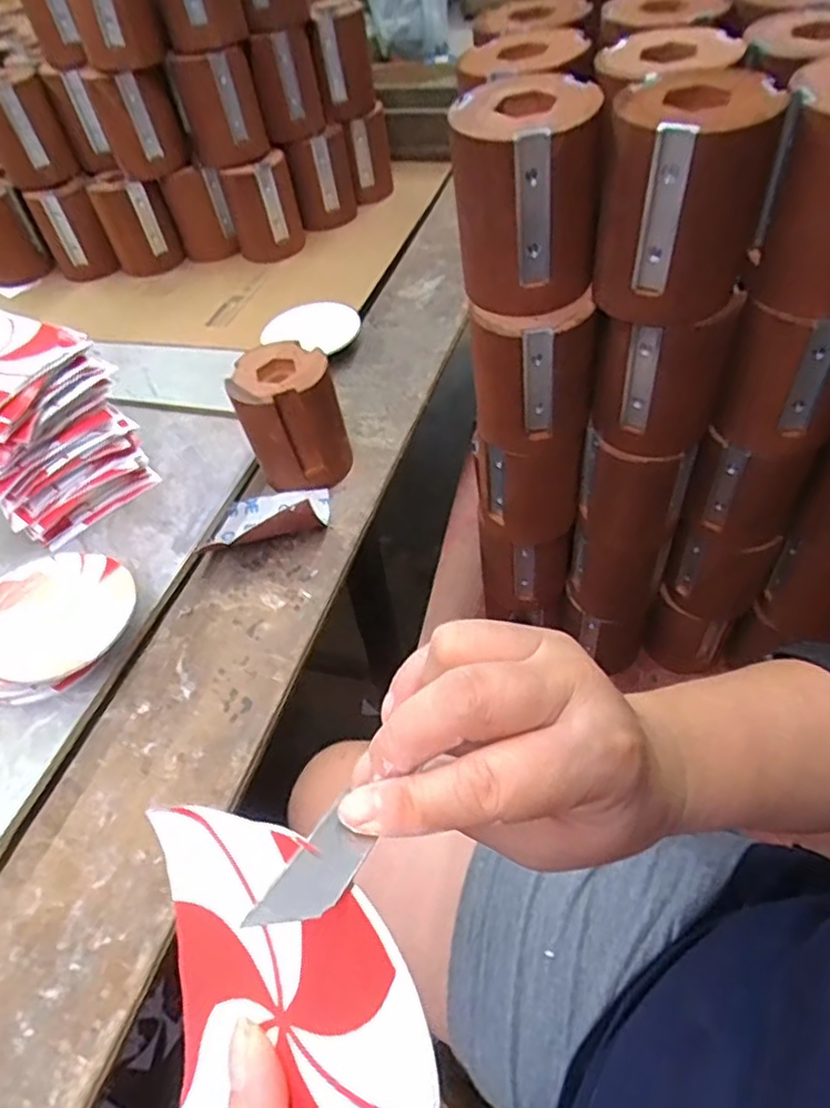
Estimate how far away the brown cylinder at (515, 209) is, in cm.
38.2
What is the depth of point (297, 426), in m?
0.503
